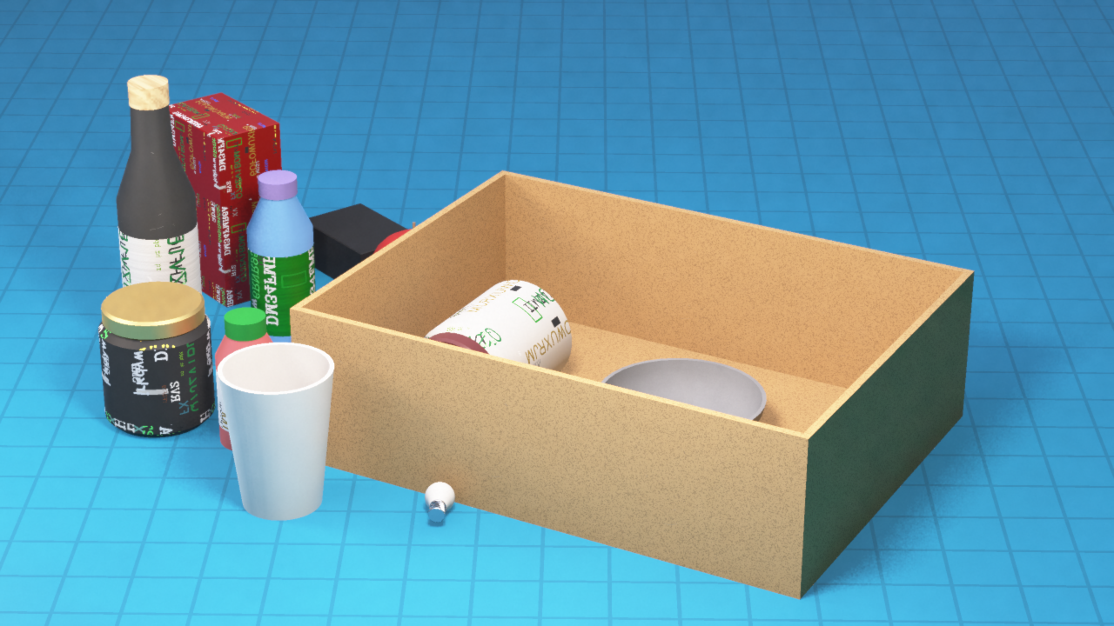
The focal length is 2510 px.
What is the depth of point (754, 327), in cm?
194.9
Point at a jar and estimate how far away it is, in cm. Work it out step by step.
Pixel: (156, 359)
Edge pixels: (151, 281), (161, 437)
Apparent size = sqrt((161 - 151)**2 + (437 - 281)**2) = 156 px
Actual size ~ 11.7 cm
Distance from the camera = focal length * actual size / apparent size = 2510 * 11.7 / 156 = 188.2 cm
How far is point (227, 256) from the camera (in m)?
2.046
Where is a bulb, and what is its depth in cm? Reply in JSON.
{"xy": [439, 500], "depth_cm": 174.3}
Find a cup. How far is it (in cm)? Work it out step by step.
Pixel: (278, 425)
Edge pixels: (275, 342), (275, 520)
Apparent size = 520 - 342 = 178 px
Actual size ~ 12.4 cm
Distance from the camera = focal length * actual size / apparent size = 2510 * 12.4 / 178 = 174.9 cm
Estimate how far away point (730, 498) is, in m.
1.654
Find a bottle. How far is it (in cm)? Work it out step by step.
Pixel: (156, 196)
Edge pixels: (147, 75), (161, 281)
Apparent size = sqrt((161 - 147)**2 + (281 - 75)**2) = 206 px
Actual size ~ 15.8 cm
Distance from the camera = focal length * actual size / apparent size = 2510 * 15.8 / 206 = 192.5 cm
